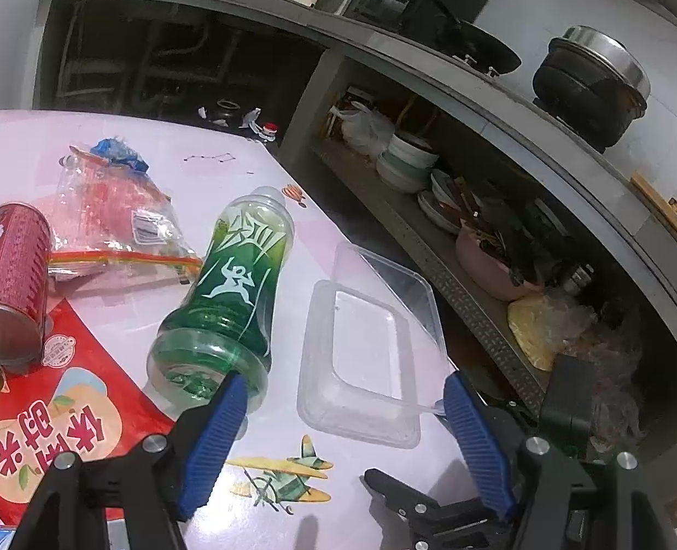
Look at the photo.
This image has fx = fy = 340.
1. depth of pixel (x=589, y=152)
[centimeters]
about 42.3 cm
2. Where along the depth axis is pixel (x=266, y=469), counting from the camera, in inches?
about 7.2 in
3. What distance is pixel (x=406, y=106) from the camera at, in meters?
about 1.151 m
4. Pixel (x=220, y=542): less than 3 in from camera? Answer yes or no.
no
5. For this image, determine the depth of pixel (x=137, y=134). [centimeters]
about 39.3 cm
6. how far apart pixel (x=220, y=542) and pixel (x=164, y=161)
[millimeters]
about 412 mm
